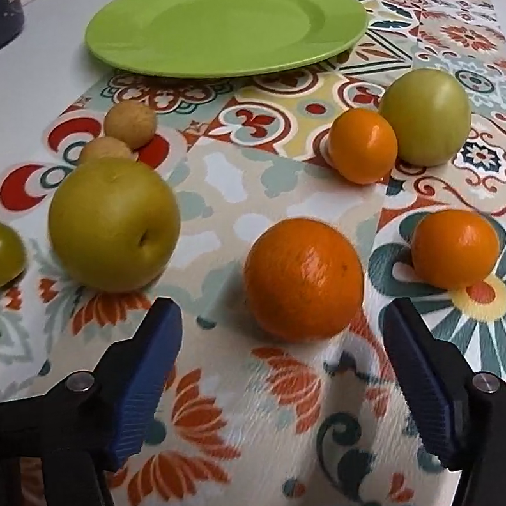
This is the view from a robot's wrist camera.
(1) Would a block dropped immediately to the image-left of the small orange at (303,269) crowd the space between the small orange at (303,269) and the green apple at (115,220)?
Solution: yes
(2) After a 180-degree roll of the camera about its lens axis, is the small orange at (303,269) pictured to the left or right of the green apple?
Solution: left
